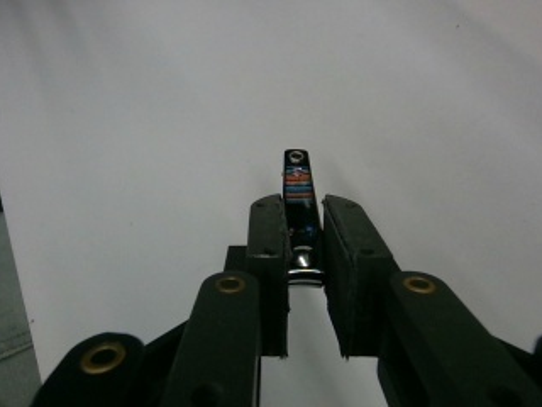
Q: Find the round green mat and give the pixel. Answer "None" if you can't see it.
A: None
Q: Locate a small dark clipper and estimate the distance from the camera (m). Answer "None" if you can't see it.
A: (297, 192), 0.119 metres
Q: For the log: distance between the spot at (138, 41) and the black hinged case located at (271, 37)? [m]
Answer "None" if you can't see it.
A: None
